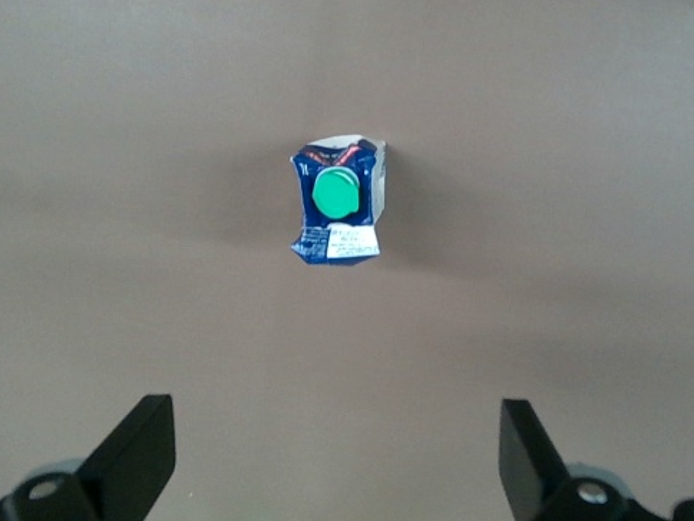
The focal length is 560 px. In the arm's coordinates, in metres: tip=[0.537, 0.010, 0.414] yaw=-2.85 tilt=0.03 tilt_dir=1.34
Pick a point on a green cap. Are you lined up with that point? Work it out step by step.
Green cap: at (336, 193)
Going straight down, the gripper lands at: (365, 250)
Offset right in the image ~ -0.019 m
Offset up in the image ~ 0.040 m
Image right, in the arm's axes = (cos(yaw), sin(yaw)) = (cos(-2.85), sin(-2.85)) = (-0.958, -0.287)
Image up, in the arm's axes = (-sin(yaw), cos(yaw)) = (0.287, -0.958)
Move = offset right * image right + offset up * image up = -0.019 * (-0.958, -0.287) + 0.040 * (0.287, -0.958) = (0.030, -0.033) m
Goal = tip + move = (0.537, 0.010) + (0.030, -0.033) = (0.567, -0.023) m
Length of the move = sqrt(0.030**2 + (-0.033)**2) = 0.045 m
Lined up (within 0.02 m)? 0.045 >= 0.02, so no
